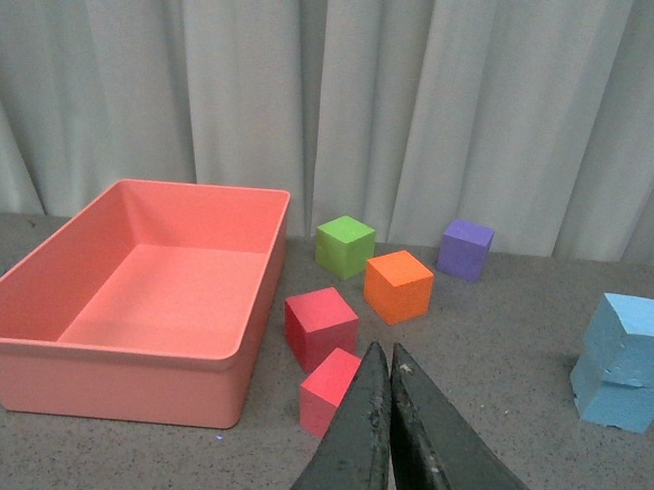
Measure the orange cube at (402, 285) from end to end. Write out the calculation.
Real span ≈ 9.2 cm
Opposite edges: (364, 295), (432, 278)
Apparent span = sqrt((432 - 364)^2 + (295 - 278)^2) = 70 px
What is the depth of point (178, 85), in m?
0.634
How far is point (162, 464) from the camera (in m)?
0.379
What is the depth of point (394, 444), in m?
0.086
